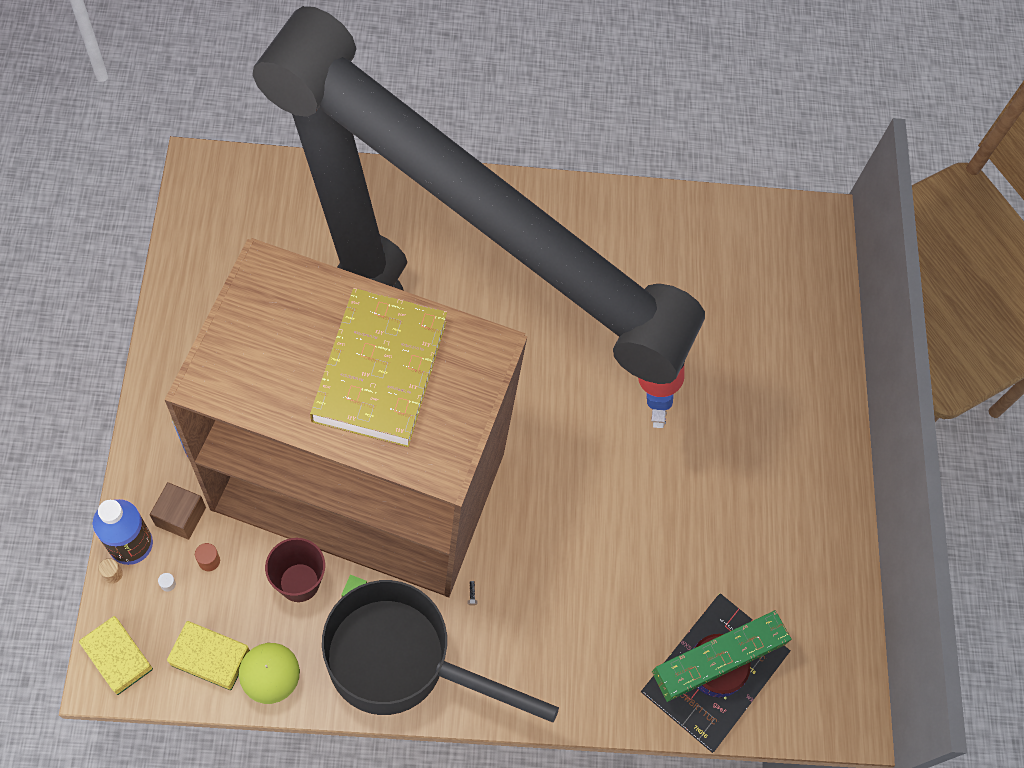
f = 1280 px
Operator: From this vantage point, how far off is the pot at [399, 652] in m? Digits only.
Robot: 1.83
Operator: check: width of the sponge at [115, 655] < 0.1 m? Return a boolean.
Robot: true
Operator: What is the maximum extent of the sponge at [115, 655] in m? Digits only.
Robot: 0.10
